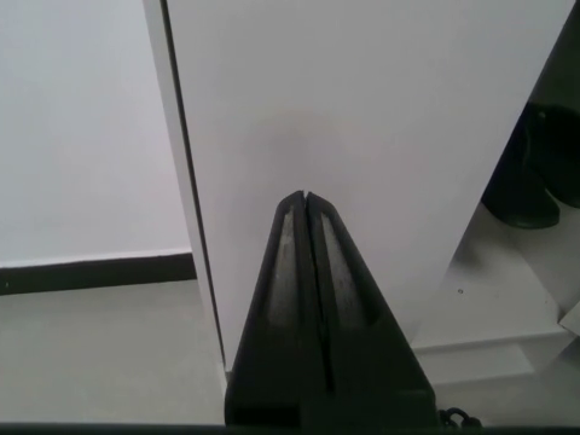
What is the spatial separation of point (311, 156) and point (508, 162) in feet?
0.91

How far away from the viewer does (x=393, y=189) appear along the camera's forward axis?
11.68 inches

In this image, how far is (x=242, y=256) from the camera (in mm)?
306

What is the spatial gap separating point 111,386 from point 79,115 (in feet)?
1.29

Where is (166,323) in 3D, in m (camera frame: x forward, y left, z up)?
(0.653, 0.207, -0.176)

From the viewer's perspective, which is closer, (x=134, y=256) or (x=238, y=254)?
(x=238, y=254)

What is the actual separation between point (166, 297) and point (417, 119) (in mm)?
558

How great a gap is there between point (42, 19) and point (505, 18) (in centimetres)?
44.5

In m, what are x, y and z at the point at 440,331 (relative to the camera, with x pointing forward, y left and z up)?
(0.525, -0.196, -0.149)

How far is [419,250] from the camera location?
0.35 m

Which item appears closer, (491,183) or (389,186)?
(389,186)

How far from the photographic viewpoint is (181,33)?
0.640ft

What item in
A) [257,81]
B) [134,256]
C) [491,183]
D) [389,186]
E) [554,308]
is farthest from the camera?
[134,256]

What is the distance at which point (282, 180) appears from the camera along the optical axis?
0.879 feet

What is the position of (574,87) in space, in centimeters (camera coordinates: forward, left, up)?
(50.5, -35.1, 16.0)

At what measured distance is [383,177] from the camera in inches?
11.26

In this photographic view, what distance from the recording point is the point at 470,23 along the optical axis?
0.22m

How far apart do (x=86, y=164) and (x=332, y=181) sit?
41.3cm

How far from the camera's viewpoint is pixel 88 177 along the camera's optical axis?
0.56 m

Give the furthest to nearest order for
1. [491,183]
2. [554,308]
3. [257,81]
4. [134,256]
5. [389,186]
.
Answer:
[134,256], [554,308], [491,183], [389,186], [257,81]

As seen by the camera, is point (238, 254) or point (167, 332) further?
point (167, 332)

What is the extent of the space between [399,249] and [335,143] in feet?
0.44

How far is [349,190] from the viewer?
28.7 cm
